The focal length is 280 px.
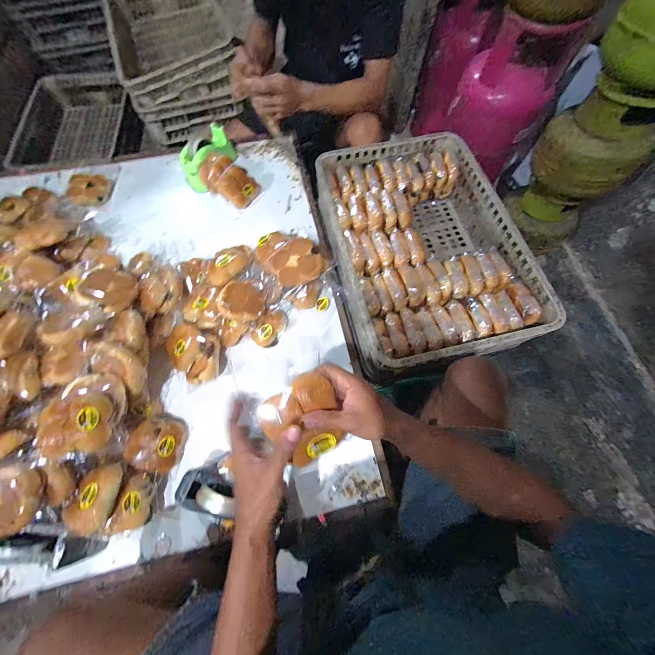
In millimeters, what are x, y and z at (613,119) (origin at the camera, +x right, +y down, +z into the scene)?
(658, -478, 649)

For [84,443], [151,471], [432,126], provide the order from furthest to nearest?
[432,126]
[151,471]
[84,443]

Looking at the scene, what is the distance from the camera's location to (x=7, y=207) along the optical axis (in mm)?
791

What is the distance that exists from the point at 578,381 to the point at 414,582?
0.84 m

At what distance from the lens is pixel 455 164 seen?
29.98 inches

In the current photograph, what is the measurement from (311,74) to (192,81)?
0.47 meters

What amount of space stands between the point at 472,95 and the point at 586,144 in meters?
0.38

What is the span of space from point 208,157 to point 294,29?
1.359 feet

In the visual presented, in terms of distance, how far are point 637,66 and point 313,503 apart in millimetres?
1123

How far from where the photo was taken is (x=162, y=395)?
0.70m

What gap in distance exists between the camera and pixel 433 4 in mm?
913

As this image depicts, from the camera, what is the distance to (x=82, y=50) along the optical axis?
1.19m

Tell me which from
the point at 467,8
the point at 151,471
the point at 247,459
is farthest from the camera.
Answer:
the point at 467,8

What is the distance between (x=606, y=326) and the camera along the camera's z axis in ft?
3.04

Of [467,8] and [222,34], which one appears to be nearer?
[467,8]

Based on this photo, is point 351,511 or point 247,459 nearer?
point 247,459

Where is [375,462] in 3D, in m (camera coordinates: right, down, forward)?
(0.111, 0.313, 0.651)

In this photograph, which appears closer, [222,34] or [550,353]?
[550,353]

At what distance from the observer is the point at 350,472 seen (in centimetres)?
64.6

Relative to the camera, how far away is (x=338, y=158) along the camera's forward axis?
763 mm

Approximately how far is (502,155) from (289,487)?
119.3cm

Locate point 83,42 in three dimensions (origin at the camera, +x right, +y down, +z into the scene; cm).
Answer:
(-101.5, -118.8, 117.5)

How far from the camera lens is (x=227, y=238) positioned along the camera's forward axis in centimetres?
86.0
